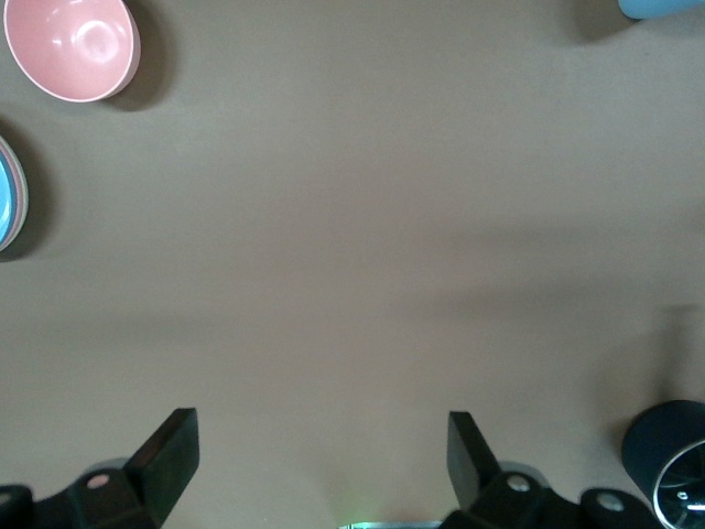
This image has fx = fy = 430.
1. Depth-wise, which is further back, the point at column 392, row 471 or the point at column 534, row 148? Reply in plain English.
It's the point at column 392, row 471.
2. Depth-wise, which is further back, the point at column 397, row 61 or the point at column 207, row 321? Reply in plain English.
It's the point at column 207, row 321.
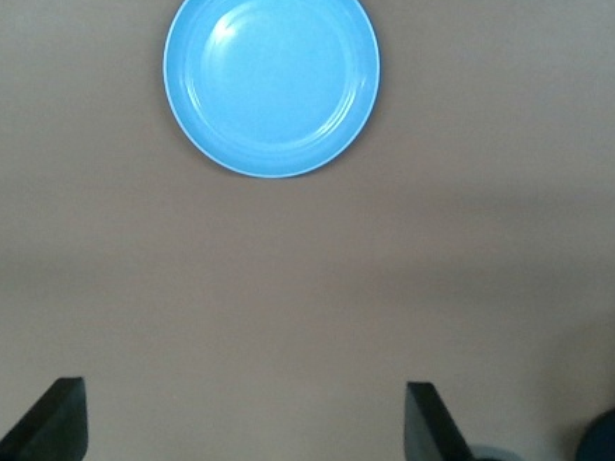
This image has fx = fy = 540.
3. Depth-wise, which is further back, the point at column 121, row 422 or the point at column 243, row 150? Reply in plain English.
It's the point at column 121, row 422.
